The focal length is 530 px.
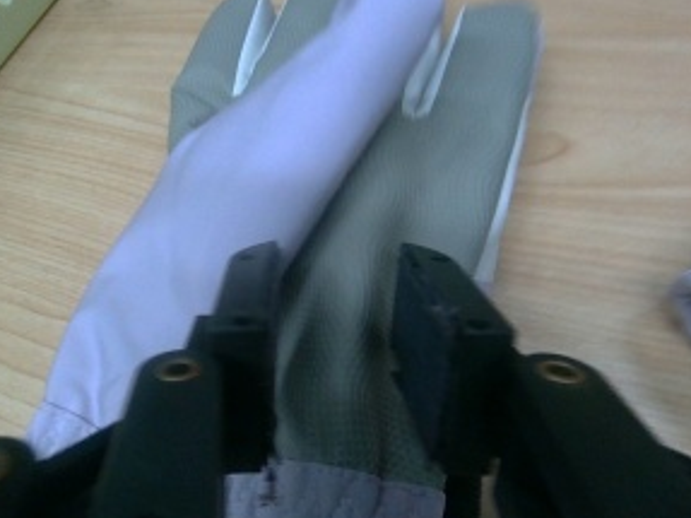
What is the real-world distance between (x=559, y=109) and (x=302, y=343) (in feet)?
0.413

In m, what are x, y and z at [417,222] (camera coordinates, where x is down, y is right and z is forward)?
(-0.008, 0.016, 0.123)

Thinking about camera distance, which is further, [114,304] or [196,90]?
[196,90]

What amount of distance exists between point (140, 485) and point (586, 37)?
0.202 metres

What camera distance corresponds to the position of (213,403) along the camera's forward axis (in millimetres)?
62

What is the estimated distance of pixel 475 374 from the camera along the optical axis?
0.245ft

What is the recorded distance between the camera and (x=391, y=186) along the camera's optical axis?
0.122m

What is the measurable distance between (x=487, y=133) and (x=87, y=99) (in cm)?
16.4

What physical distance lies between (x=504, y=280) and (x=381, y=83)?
69 millimetres

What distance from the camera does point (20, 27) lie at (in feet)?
0.759

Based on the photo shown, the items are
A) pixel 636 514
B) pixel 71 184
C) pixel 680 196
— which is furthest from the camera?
pixel 71 184

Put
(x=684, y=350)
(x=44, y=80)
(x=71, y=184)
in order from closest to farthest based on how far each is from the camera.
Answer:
1. (x=684, y=350)
2. (x=71, y=184)
3. (x=44, y=80)

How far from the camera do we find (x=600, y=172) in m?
0.162

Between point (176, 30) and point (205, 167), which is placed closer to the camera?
point (205, 167)

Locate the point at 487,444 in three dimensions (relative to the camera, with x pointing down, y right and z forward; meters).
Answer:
(0.026, 0.020, 0.075)

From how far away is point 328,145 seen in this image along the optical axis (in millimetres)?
99

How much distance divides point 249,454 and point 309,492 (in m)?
0.022

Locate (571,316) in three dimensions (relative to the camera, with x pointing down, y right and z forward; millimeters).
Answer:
(15, 57, 140)

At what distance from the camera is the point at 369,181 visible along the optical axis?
0.120 metres

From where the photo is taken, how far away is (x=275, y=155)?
99mm

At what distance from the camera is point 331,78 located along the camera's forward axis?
0.328ft

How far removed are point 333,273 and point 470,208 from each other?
37mm
